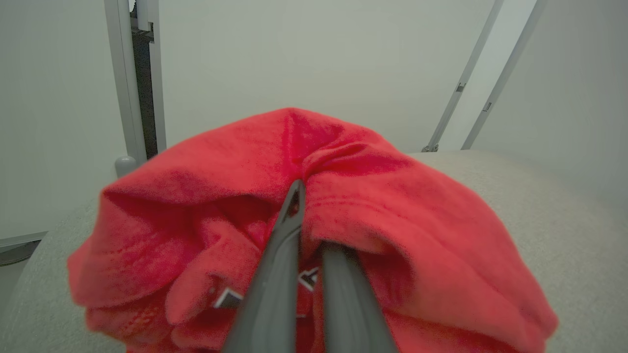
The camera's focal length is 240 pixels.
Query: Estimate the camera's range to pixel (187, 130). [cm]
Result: 52.5 centimeters
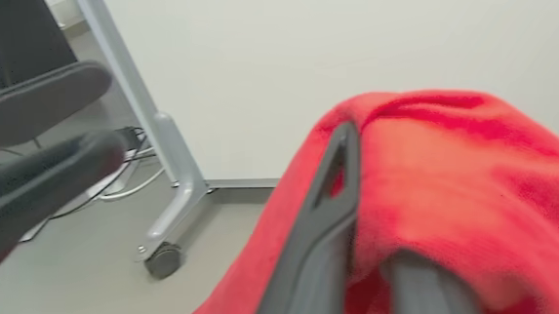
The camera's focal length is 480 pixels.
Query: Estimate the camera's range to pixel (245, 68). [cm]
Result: 82.1 centimeters
